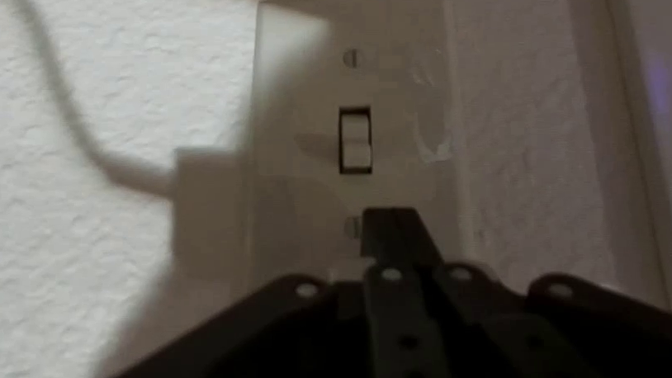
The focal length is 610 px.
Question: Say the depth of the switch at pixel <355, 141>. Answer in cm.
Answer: About 19 cm

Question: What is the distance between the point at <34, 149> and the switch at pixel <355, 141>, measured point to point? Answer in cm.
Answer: About 11 cm

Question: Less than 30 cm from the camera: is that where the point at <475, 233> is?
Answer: Yes

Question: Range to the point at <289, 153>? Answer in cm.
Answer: About 19 cm

